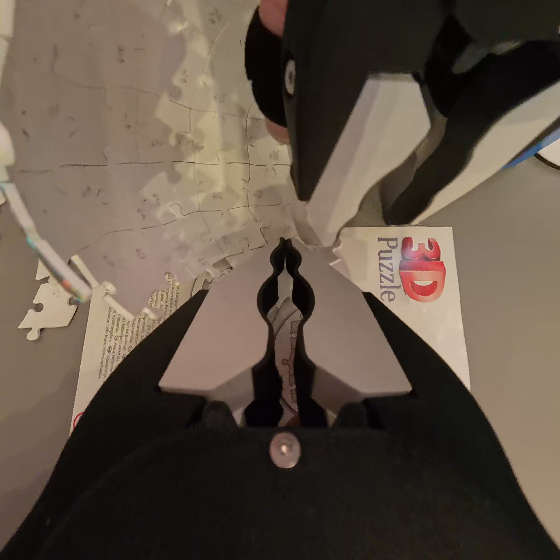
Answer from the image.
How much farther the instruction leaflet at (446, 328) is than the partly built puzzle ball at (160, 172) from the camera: 0.9 inches.
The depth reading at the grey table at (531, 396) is 5.2 inches.
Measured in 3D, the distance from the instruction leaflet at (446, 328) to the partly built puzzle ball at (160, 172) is 6.4 inches.
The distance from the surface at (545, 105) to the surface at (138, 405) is 5.3 inches.
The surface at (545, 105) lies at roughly 2.8 inches from the camera.
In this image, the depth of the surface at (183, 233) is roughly 5.1 inches.
